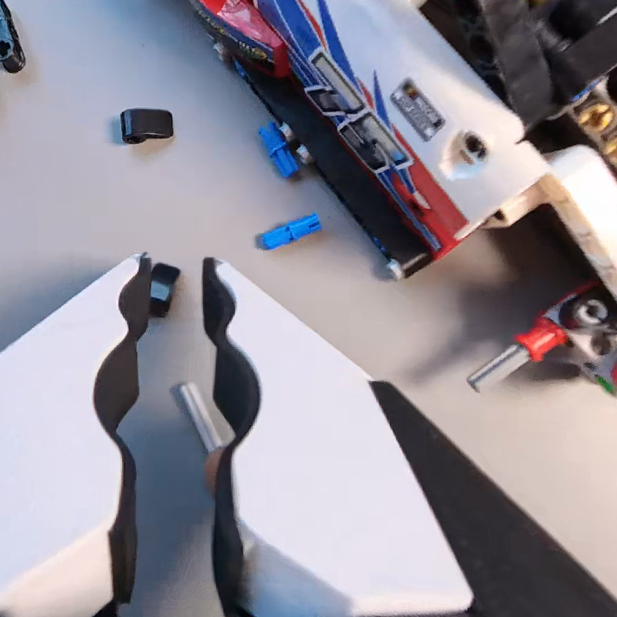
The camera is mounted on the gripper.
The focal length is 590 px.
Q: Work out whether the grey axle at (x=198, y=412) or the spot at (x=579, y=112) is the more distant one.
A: the grey axle at (x=198, y=412)
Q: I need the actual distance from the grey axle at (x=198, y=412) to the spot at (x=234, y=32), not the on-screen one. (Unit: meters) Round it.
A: roughly 0.10 m
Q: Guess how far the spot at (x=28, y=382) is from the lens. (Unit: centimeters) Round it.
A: roughly 9 cm
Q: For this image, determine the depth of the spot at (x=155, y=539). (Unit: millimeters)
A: roughly 157 mm
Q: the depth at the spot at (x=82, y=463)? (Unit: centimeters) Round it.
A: roughly 7 cm
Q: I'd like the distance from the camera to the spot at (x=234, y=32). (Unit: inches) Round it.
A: roughly 6 in
